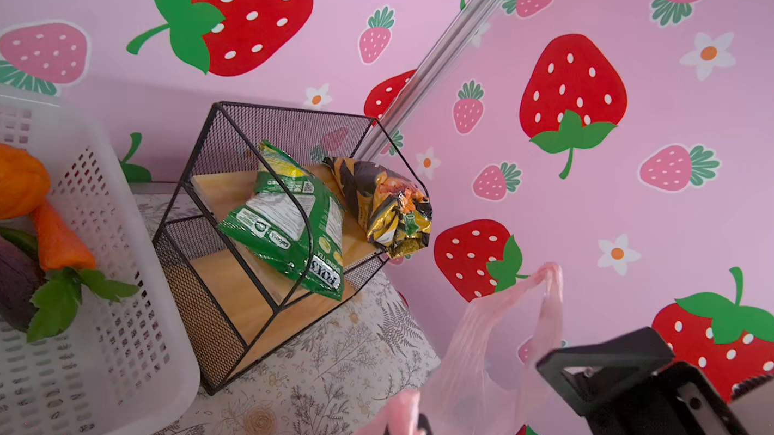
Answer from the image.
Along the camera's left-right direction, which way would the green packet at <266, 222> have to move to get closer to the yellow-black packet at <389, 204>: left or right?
Right
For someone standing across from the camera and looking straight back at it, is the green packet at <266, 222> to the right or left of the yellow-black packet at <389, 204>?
Right
